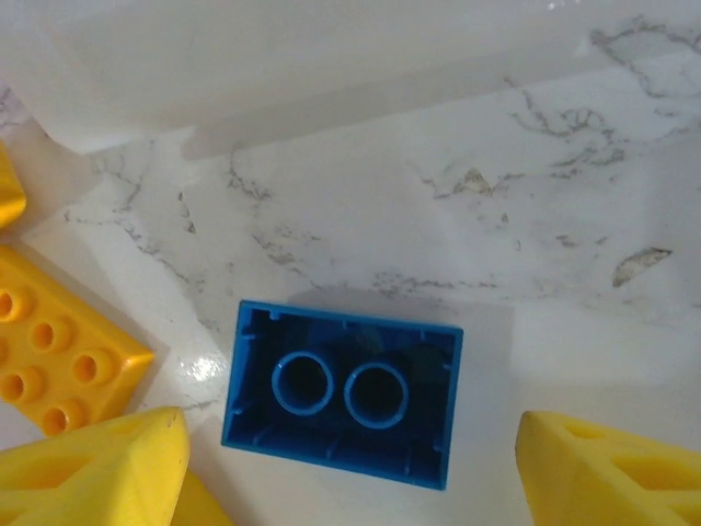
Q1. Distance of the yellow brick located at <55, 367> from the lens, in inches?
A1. 4.5 inches

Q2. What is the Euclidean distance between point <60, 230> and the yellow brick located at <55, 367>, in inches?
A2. 1.7 inches

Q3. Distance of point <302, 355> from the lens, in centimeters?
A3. 9.1 centimeters

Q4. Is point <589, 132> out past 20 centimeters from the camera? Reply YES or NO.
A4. NO

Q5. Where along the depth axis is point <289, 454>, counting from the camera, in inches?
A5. 3.5 inches

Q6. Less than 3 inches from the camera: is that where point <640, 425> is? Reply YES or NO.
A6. NO

